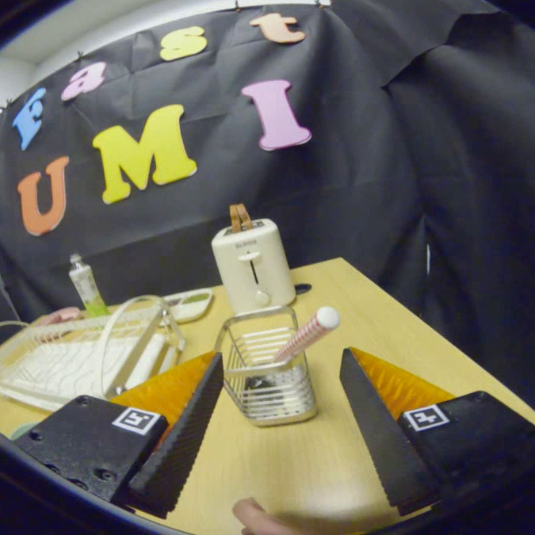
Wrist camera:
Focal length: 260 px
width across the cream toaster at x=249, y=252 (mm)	115
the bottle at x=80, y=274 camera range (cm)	45.5
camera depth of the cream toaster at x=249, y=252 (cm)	40.5
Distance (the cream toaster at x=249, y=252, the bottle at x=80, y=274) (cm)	42.7
